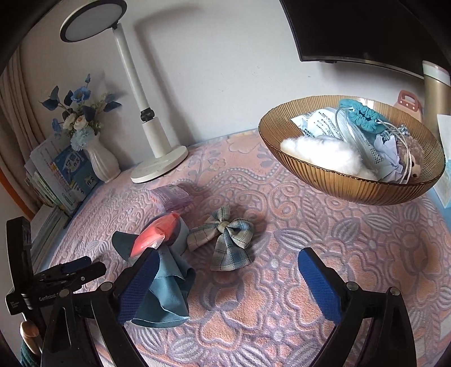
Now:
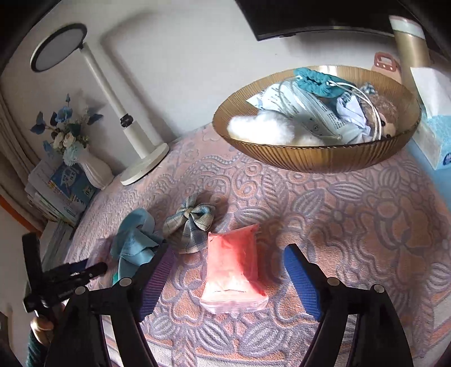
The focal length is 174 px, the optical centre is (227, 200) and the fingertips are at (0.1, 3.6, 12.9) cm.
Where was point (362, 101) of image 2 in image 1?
[398, 141]
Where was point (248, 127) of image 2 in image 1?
[317, 150]
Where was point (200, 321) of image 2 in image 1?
[237, 344]
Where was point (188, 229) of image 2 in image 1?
[223, 244]
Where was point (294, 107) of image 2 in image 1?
[341, 137]
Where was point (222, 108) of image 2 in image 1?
[267, 121]
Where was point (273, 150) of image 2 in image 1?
[340, 178]
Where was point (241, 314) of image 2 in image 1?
[285, 336]
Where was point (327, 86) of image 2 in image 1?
[375, 123]
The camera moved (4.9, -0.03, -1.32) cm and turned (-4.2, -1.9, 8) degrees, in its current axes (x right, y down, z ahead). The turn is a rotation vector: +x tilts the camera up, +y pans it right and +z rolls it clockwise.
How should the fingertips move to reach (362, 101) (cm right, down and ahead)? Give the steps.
Match in image 1: (398, 141)
Lens distortion: too large to triangulate
Depth ≈ 11.5 cm
Right of the camera ≈ 13.7 cm
Down from the camera ≈ -10.1 cm
From the fingertips = (right, down, depth) - fingertips = (13.7, -10.1, 11.5) - (0.1, 3.6, 12.9) = (13.6, -13.7, -1.4) cm
Is that point where the fingertips would close? no
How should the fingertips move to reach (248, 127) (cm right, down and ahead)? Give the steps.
Match in image 1: (317, 150)
Lens distortion: too large to triangulate
Depth ≈ 12.6 cm
Right of the camera ≈ 1.6 cm
Down from the camera ≈ -5.7 cm
From the fingertips = (right, down, depth) - fingertips = (1.6, -5.7, 12.6) - (0.1, 3.6, 12.9) = (1.5, -9.3, -0.3) cm
Is that point where the fingertips would close? no
